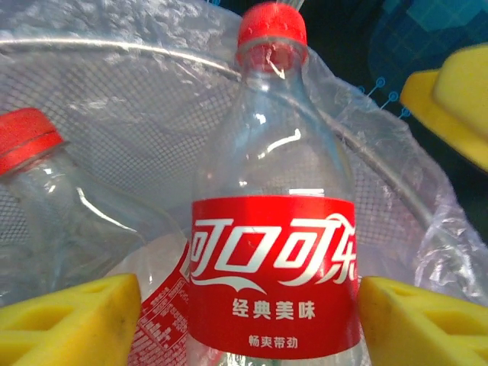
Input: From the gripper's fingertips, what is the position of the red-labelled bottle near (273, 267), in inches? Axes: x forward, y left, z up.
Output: (-0.4, -0.3, 0.4)
